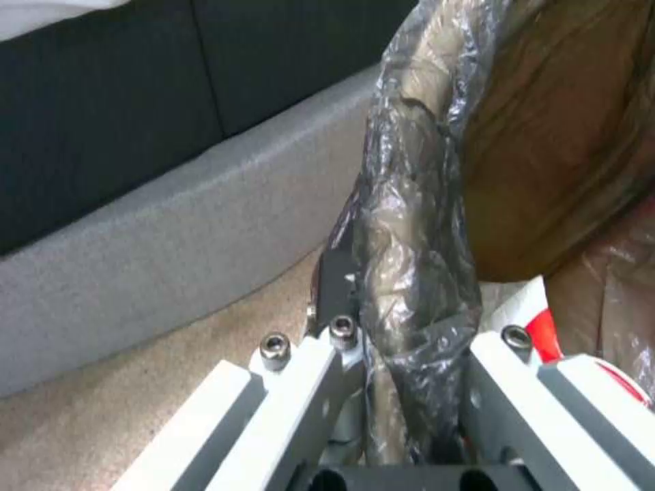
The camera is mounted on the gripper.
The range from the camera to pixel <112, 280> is 38 cm.
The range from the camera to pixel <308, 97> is 43 cm.
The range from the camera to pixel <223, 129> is 38 cm.
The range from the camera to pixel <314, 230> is 52 cm.
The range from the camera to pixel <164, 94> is 32 cm.
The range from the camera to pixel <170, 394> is 42 cm.
